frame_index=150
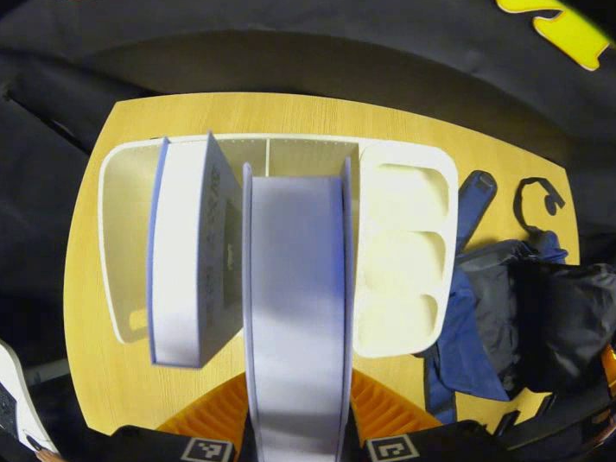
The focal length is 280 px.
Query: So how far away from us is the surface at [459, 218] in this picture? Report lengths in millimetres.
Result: 428 mm
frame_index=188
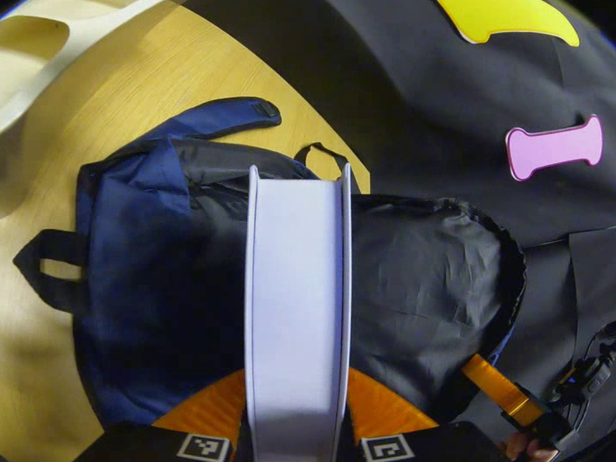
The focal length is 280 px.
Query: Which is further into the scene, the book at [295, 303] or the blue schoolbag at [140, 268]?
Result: the blue schoolbag
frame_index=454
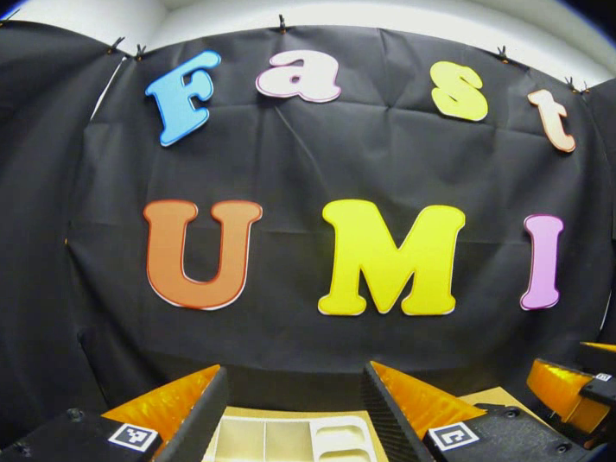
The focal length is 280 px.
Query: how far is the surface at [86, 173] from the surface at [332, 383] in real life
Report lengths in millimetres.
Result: 939 mm
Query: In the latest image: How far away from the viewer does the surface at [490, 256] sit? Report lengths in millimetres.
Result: 574 mm
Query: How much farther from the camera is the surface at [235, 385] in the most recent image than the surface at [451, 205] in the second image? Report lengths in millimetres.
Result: 379 mm
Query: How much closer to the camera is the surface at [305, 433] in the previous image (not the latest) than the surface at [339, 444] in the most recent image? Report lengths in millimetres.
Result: 227 mm
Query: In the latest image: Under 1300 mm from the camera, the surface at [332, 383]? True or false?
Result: true
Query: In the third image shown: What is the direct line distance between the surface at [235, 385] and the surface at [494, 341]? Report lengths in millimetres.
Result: 714 mm
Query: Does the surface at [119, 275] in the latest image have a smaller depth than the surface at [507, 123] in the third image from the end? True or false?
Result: false
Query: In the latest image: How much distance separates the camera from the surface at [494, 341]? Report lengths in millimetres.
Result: 559 mm
